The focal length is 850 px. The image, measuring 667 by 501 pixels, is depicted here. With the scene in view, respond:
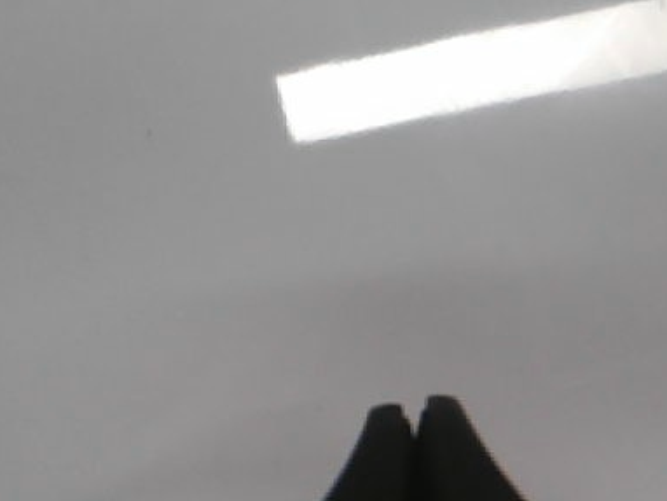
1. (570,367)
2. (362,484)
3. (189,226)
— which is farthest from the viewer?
(189,226)

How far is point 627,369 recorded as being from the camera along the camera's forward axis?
17.3 cm

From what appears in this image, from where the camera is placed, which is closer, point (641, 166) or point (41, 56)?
point (641, 166)

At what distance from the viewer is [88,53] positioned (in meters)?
0.209

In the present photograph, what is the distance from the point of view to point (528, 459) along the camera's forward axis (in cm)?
17.3

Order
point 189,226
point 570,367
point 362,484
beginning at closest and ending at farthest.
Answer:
point 362,484, point 570,367, point 189,226

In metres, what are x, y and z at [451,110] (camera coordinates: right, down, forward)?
(0.027, -0.032, 0.191)

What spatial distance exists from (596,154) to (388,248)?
5.0cm

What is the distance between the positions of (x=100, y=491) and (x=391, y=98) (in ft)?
0.346

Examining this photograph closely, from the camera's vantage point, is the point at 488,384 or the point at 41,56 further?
the point at 41,56

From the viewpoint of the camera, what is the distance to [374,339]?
0.602 feet

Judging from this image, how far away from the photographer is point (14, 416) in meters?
0.194

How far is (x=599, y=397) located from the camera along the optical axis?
0.566ft

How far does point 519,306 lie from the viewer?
7.06 inches

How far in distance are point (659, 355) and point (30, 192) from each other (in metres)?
0.144

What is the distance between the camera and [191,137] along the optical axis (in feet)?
0.657

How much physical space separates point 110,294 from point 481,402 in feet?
0.278

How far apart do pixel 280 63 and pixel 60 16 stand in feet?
0.182

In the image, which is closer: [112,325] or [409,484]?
[409,484]

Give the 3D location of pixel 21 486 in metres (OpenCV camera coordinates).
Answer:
(-0.065, 0.050, 0.191)

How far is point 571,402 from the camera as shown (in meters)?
0.173

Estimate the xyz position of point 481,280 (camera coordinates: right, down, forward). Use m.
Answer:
(0.032, 0.006, 0.182)

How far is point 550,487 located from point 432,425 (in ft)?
0.256
